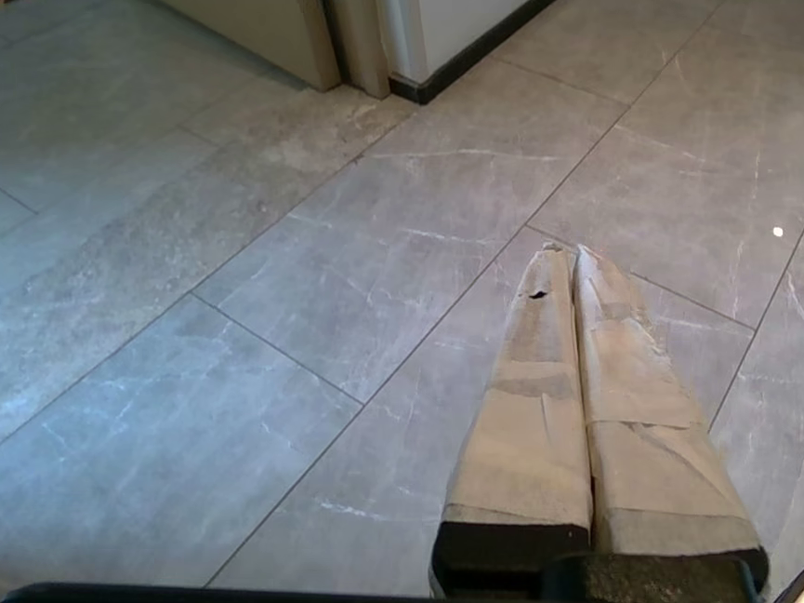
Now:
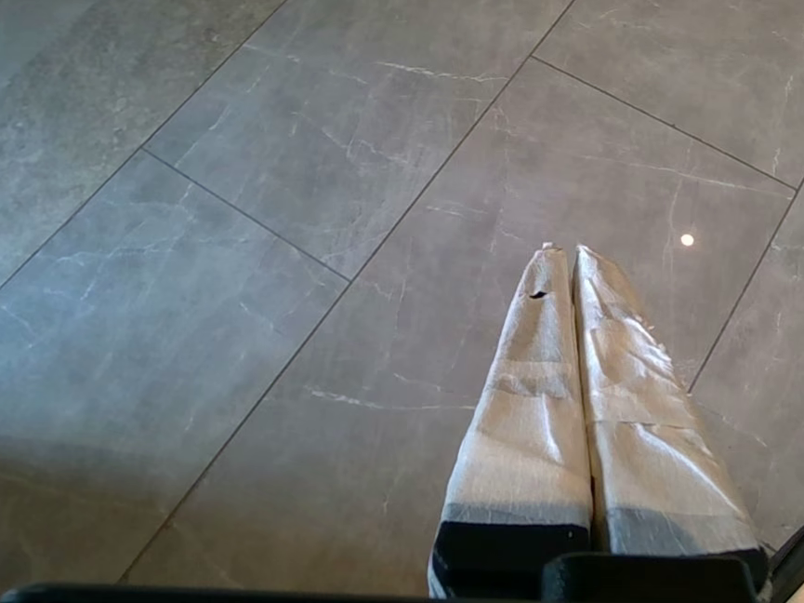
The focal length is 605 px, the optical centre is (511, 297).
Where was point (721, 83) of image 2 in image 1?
[684, 246]
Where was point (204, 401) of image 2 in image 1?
[219, 512]
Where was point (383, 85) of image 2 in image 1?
[401, 245]
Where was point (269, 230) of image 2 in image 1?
[294, 360]
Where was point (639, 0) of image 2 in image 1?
[613, 185]
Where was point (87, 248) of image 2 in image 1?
[129, 374]
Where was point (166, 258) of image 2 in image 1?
[199, 383]
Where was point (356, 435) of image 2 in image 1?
[360, 545]
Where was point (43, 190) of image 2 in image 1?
[98, 325]
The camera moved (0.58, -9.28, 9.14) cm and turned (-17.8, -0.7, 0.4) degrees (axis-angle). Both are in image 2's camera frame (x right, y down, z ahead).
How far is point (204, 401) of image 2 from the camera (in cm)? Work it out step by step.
Match in image 1: (219, 512)
Lens distortion: small
Corrected for the turn = (219, 512) rotated by (17.8, 0.7, -0.4) degrees = (245, 317)
Disparity in y = 317 - 401 = -84 px
Pixels from centre = 317 - 297 = 20 px
Depth = (focal length * move down - pixels from centre * move ahead) / disparity = (605 * (-9.28) - 20 * 9.14) / (-84) = (-5614.4 - 182.8) / (-84) = -5797.2 / (-84) = 69.0 cm
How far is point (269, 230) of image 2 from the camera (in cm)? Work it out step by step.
Match in image 1: (294, 360)
Lens distortion: small
Corrected for the turn = (294, 360) rotated by (17.8, 0.7, -0.4) degrees = (299, 172)
Disparity in y = 172 - 230 = -58 px
Pixels from centre = 172 - 297 = -125 px
Depth = (focal length * move down - pixels from centre * move ahead) / disparity = (605 * (-9.28) - (-125) * 9.14) / (-58) = (-5614.4 - (-1142.5)) / (-58) = -4471.9 / (-58) = 77.1 cm
